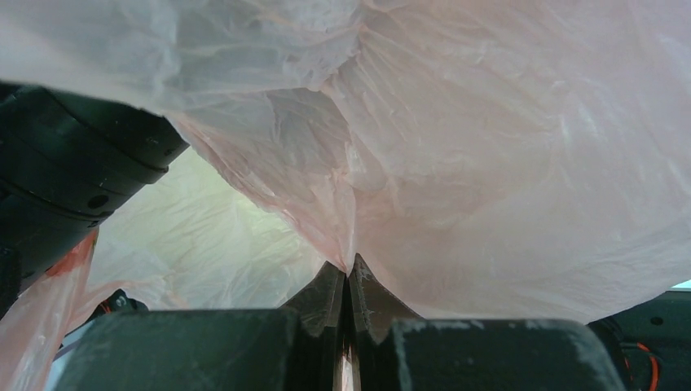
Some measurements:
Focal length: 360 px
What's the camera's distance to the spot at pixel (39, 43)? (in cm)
About 9.4 cm.
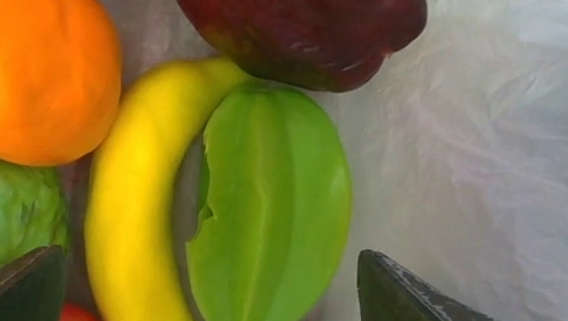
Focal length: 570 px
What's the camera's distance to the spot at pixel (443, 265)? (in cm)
About 25.9 cm.
